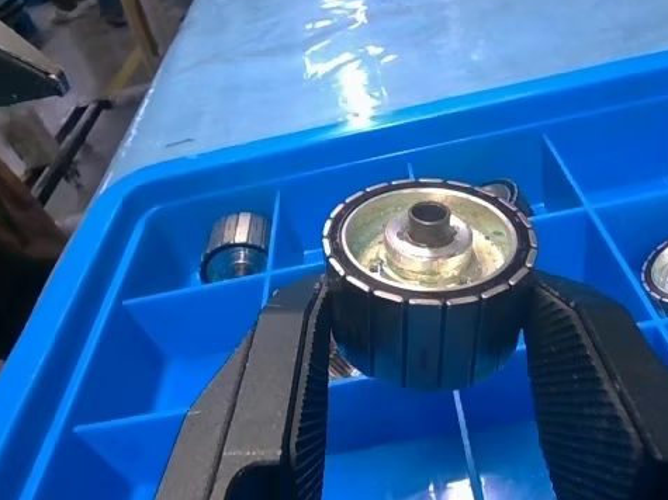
- the metal roller @ (431,257), width
a. 3.3 centimeters b. 1.8 centimeters c. 5.9 centimeters
- a
